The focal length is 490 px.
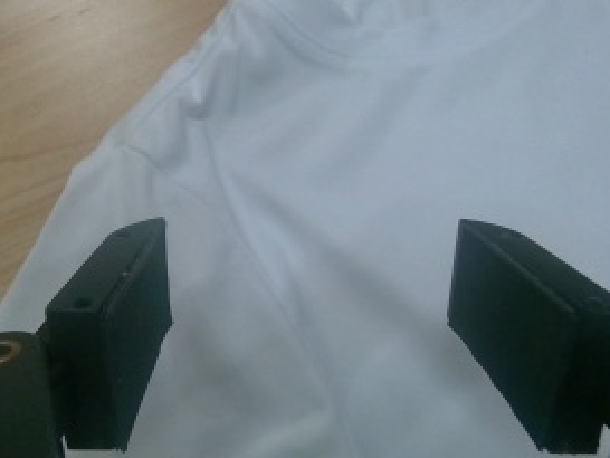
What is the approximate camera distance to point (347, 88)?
0.163 metres

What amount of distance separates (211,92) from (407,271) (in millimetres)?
84

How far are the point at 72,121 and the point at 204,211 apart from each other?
5.4cm

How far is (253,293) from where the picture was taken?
0.128 metres

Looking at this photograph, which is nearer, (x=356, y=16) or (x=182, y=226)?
(x=182, y=226)

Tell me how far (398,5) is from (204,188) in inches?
4.15

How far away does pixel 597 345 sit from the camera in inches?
2.70

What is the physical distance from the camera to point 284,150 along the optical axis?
150 millimetres

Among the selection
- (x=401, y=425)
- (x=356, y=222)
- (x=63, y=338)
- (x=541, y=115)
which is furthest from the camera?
(x=541, y=115)

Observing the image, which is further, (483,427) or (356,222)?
(356,222)

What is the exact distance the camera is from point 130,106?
0.152 m

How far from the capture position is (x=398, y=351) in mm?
125

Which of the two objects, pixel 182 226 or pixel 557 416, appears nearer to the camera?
pixel 557 416

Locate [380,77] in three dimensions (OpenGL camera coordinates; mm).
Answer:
(25, 52, -166)

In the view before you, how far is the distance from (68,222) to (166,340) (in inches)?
1.79

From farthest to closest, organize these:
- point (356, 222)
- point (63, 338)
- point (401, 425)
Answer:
point (356, 222), point (401, 425), point (63, 338)

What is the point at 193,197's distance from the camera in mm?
139

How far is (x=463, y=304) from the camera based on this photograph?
96 mm

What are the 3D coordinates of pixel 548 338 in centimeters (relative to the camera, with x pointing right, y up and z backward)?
(3.5, -1.6, -7.3)

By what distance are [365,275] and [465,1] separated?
0.121m

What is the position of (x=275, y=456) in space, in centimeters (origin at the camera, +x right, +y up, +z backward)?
(-0.7, -5.3, -11.2)

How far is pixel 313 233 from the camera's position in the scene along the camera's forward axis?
138mm

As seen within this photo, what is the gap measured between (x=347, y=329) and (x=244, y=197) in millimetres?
47
